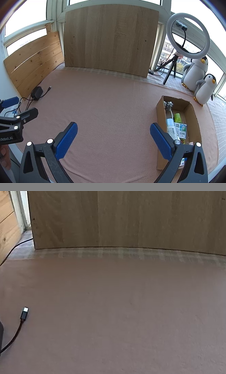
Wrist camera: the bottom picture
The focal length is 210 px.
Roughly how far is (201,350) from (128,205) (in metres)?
0.352

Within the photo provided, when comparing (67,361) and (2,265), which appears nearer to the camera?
(67,361)

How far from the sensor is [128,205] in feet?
1.532

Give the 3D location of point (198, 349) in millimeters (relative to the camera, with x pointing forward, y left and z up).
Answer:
(294, -134, -102)

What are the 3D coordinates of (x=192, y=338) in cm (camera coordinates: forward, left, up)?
(30.9, -12.8, -8.8)

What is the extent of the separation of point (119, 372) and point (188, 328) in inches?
5.49

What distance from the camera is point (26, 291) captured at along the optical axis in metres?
0.406

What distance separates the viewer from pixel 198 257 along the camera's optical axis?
492 millimetres

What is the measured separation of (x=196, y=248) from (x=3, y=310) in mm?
472

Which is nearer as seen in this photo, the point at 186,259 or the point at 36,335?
the point at 36,335

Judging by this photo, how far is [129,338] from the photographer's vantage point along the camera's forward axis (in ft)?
1.034

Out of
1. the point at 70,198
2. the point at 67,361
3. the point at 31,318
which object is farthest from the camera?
the point at 70,198

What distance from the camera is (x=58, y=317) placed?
352mm

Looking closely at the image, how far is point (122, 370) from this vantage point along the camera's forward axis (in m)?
0.274

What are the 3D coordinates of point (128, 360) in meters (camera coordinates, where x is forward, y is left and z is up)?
(0.285, -0.022, -0.112)

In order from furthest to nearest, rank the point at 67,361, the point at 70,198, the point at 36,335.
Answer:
the point at 70,198
the point at 36,335
the point at 67,361

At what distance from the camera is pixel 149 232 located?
1.634 ft

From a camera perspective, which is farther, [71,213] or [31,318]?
[71,213]

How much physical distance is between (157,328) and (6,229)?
47.4 cm

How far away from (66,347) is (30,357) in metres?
0.060

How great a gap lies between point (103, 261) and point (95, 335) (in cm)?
20.2

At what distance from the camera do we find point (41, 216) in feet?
1.605

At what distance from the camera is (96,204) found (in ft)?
1.546
